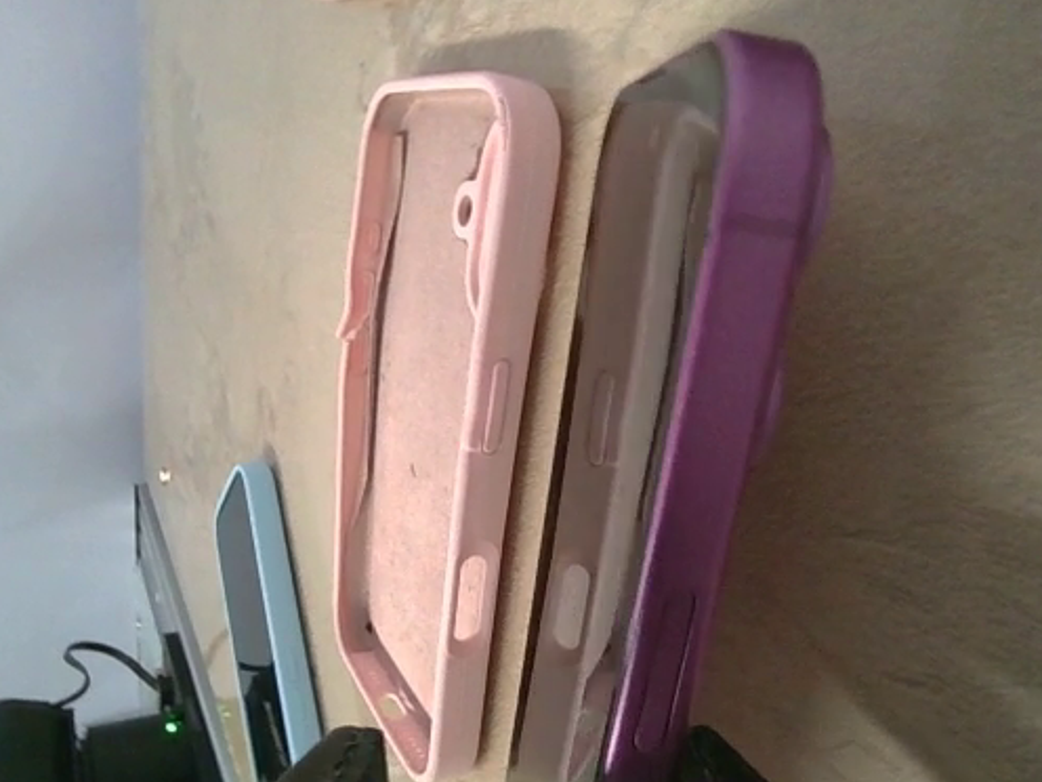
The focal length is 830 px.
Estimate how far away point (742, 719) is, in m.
0.12
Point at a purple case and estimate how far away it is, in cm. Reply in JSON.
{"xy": [759, 87], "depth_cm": 7.2}
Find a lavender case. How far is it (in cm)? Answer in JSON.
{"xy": [717, 139], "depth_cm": 7.4}
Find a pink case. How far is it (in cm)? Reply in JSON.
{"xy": [461, 150], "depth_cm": 17.2}
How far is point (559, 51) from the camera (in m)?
0.14
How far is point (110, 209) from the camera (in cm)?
65.8
